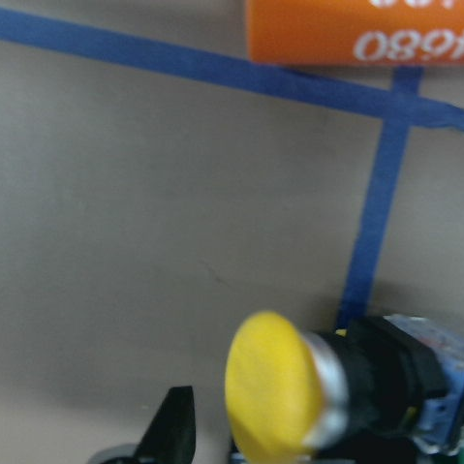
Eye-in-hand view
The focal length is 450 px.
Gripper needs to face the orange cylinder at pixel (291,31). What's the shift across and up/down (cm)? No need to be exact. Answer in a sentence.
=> In the wrist camera view, aligning the jaws with the orange cylinder takes a move of 1 cm to the left and 12 cm up.
